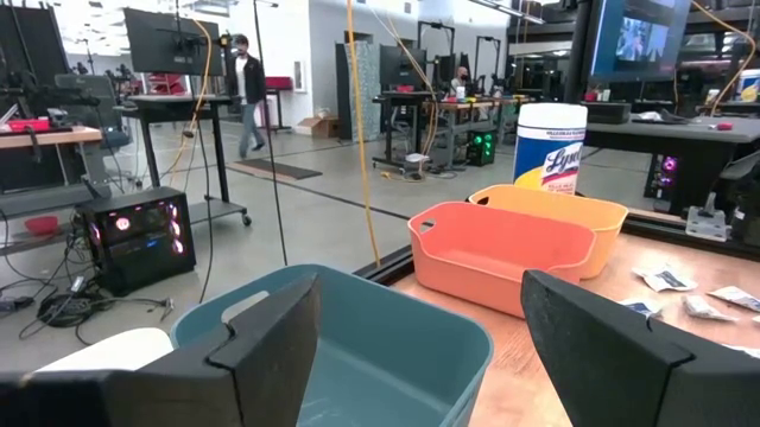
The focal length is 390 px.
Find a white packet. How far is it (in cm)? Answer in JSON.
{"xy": [729, 294], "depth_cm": 47.4}
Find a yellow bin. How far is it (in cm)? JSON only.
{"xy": [600, 215], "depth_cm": 57.8}
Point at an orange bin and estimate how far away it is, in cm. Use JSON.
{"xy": [483, 243], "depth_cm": 55.7}
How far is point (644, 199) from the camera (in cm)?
306.9
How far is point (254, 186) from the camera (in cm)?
344.1
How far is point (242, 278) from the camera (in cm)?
194.5
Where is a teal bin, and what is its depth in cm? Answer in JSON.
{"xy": [401, 357], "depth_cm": 32.0}
